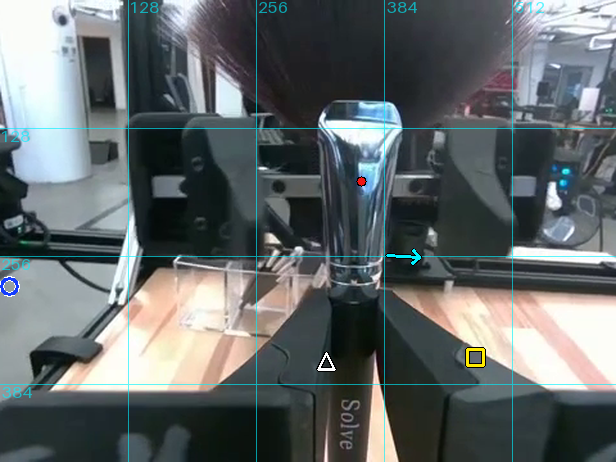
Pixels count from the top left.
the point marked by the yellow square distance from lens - 6.9 centimetres
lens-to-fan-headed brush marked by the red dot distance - 9.0 centimetres
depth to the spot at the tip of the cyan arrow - 58.9 centimetres
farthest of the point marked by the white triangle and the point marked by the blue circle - the point marked by the blue circle
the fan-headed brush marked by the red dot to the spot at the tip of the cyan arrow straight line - 52.2 centimetres
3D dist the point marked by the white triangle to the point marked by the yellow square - 2.6 centimetres
